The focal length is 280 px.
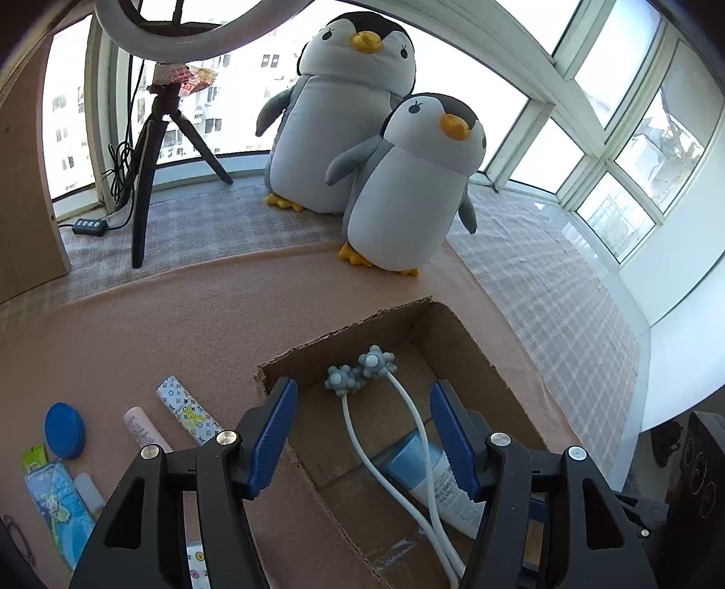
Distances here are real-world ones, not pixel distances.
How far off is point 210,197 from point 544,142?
101.5 centimetres

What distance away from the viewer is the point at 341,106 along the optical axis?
25.5 centimetres

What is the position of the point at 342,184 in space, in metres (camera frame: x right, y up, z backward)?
(-0.026, 0.153, -0.317)

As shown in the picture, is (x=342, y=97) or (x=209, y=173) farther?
(x=209, y=173)

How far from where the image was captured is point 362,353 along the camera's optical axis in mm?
243

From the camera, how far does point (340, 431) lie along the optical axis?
0.685 feet

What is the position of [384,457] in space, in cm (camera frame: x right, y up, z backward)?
(1.7, -12.1, -20.5)

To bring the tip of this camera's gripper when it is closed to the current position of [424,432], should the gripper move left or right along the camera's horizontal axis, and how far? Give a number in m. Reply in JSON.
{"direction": "right", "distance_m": 0.045}

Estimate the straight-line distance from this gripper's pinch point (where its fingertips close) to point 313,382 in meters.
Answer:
0.105

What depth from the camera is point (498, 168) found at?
0.666 meters

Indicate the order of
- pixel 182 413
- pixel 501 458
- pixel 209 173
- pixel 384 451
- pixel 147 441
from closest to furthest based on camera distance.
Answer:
pixel 501 458 < pixel 147 441 < pixel 182 413 < pixel 384 451 < pixel 209 173

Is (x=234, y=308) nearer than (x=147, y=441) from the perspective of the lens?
No

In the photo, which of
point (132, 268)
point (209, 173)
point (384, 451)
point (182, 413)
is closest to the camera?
point (182, 413)

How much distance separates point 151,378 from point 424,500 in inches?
9.57

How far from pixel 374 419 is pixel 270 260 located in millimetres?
198

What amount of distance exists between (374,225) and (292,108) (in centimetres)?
18.9

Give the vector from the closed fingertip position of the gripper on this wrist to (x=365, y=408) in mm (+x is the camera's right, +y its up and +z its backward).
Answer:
(2, -50, -97)

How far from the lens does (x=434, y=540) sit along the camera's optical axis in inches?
5.79

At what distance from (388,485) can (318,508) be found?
0.187ft

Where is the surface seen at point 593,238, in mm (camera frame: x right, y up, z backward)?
(1122, 347, -986)

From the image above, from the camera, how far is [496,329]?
1.133ft

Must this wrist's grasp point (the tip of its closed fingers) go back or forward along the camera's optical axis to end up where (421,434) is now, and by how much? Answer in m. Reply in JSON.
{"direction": "forward", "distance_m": 0.060}

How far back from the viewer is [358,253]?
1.072 feet

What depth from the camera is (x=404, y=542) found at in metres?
0.166

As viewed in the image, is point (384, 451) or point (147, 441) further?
point (384, 451)

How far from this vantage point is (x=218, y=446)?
6.8cm
